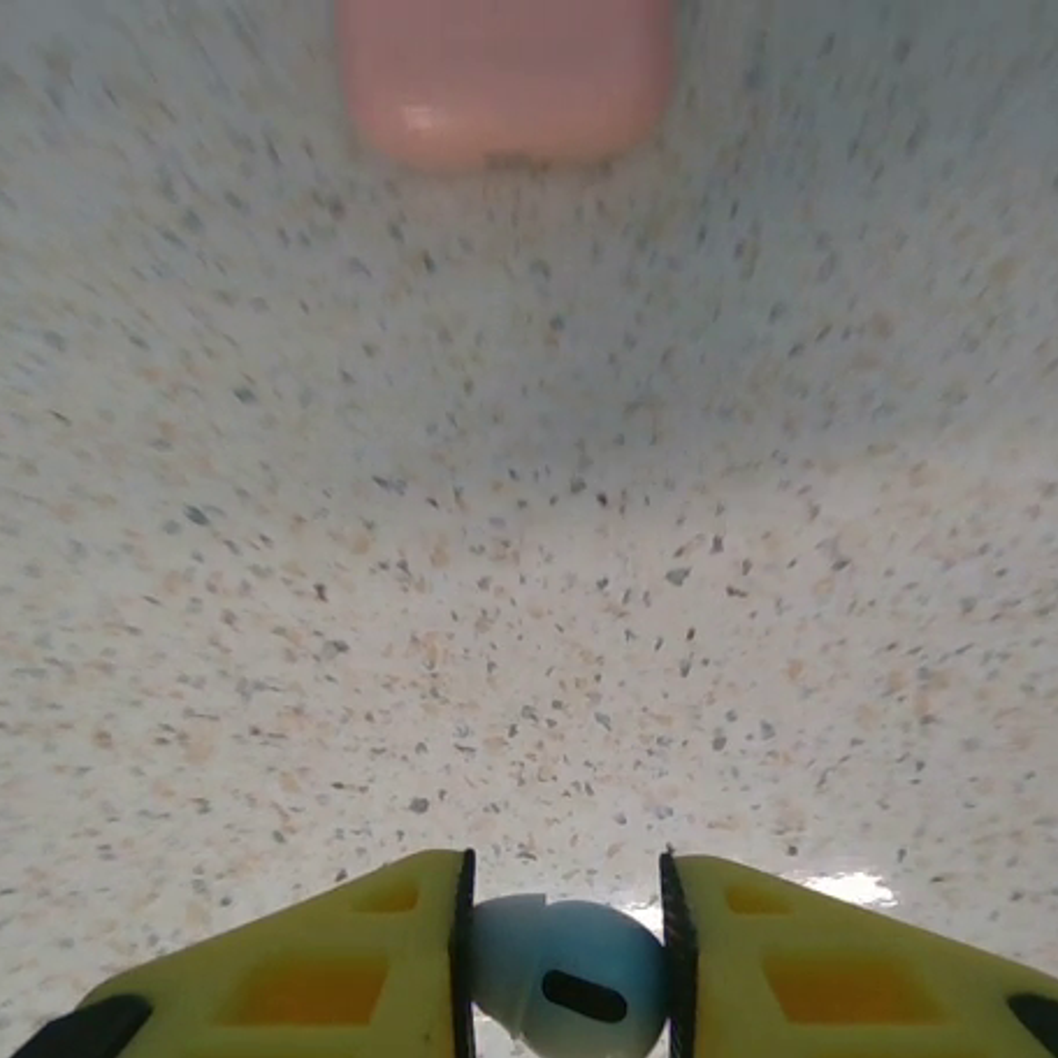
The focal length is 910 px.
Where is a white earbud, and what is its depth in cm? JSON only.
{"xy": [562, 982], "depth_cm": 8.2}
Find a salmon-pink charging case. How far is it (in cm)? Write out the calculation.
Position in the image: (504, 75)
Opposite edges: (342, 85), (671, 85)
Size in the image = 671 - 342 = 329 px
True size ≈ 5.8 cm
Depth = focal length * true size / size in the image = 910 * 5.8 / 329 = 16.0 cm
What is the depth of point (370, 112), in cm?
15.8
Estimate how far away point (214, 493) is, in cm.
18.3
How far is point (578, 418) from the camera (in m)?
0.18
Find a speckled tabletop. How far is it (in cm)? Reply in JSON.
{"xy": [511, 534], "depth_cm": 18.1}
